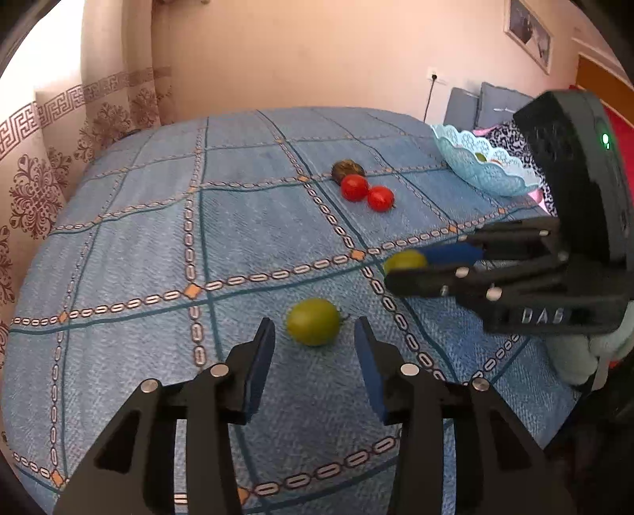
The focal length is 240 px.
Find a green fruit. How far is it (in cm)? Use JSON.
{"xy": [313, 321], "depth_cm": 12.4}
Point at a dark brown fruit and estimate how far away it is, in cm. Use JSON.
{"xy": [346, 167], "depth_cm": 25.6}
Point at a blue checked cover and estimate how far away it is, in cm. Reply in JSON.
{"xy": [197, 229], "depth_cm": 18.8}
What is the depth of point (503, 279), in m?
0.084
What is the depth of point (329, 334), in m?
0.127
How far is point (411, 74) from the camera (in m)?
1.059
